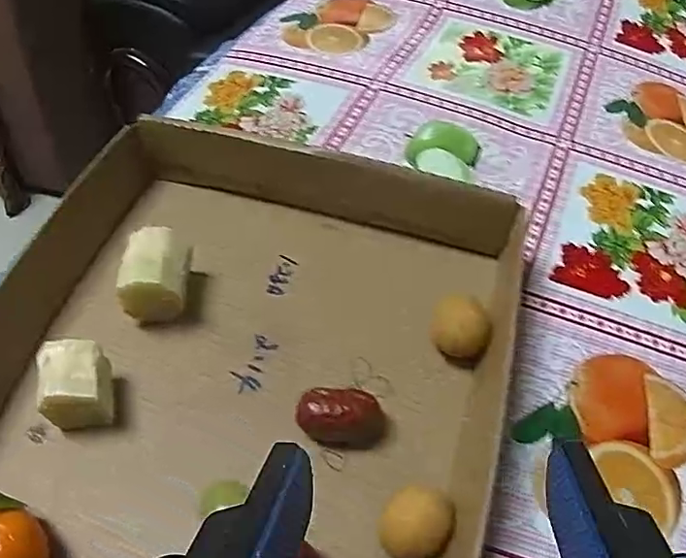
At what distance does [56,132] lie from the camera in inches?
50.75

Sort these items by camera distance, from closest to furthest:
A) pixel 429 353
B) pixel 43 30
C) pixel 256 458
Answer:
pixel 256 458 < pixel 429 353 < pixel 43 30

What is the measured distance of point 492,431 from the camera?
192mm

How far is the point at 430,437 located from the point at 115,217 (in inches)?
7.54

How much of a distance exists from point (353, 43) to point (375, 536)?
1.074 feet

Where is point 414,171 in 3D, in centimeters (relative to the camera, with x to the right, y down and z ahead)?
(3.2, -4.9, 26.7)

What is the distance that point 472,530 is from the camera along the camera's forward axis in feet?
0.563

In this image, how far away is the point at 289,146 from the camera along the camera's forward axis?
279 millimetres

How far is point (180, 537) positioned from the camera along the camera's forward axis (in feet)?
0.653

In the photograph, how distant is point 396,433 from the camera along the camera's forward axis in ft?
0.739

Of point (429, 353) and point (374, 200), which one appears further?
point (374, 200)

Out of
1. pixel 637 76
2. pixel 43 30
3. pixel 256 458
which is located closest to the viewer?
pixel 256 458

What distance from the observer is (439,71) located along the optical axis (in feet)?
1.251

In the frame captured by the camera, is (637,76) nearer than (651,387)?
No

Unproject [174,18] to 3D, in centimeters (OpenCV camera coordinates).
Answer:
(-36.1, -53.2, 112.4)

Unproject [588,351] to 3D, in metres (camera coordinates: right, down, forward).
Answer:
(0.108, 0.032, 0.249)

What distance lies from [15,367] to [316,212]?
0.164 m

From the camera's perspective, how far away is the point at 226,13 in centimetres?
117.1

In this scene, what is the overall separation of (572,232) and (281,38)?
0.819 ft

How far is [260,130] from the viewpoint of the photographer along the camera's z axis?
0.350 metres

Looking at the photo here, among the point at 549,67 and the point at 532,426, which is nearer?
the point at 532,426

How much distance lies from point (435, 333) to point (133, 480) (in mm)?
135

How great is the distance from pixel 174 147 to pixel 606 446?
250 mm
